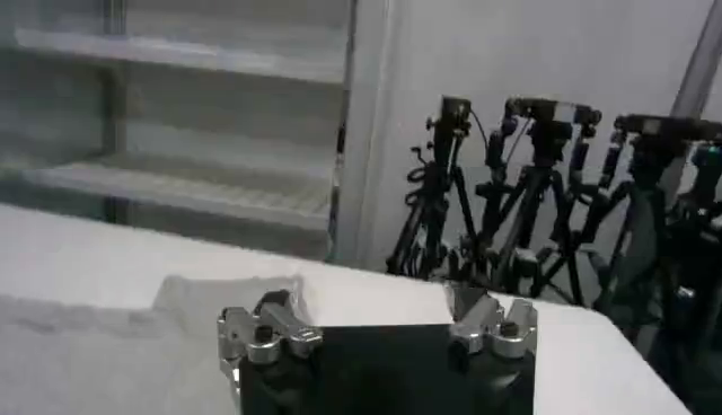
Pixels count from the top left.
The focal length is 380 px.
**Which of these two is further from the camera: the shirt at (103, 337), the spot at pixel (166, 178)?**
The spot at pixel (166, 178)

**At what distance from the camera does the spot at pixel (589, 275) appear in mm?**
Approximately 1344 mm

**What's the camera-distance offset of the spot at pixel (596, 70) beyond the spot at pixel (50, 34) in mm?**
Approximately 339 mm

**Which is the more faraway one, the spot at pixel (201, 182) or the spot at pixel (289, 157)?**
The spot at pixel (289, 157)

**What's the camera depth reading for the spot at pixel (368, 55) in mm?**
Approximately 1223 mm

